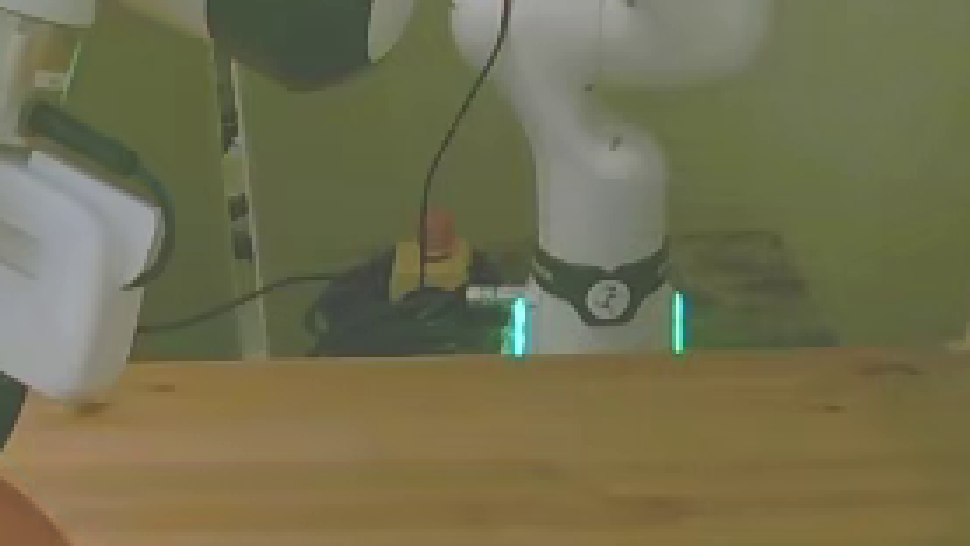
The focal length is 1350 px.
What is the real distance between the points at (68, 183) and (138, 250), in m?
0.033
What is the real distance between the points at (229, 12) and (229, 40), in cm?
1.5
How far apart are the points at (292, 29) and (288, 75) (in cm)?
2.5
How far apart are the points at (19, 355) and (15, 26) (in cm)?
11.6
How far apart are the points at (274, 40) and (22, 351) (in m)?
0.151
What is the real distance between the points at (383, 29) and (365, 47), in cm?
1.0
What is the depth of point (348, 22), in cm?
51.3
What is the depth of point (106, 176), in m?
0.489
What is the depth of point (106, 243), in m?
0.481
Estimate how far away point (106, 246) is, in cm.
48.1
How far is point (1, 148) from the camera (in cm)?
48.8
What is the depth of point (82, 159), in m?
0.491
